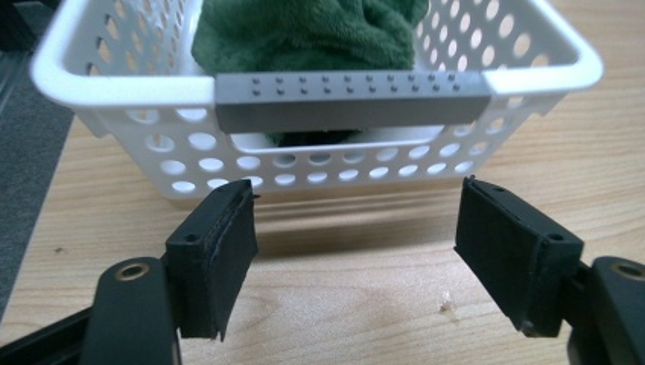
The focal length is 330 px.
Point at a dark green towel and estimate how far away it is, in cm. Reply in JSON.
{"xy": [259, 35], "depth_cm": 15.0}
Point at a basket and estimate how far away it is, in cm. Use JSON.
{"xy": [504, 57], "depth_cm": 14.7}
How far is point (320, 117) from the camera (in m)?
0.093
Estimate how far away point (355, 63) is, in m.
0.145
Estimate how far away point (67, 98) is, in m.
0.085
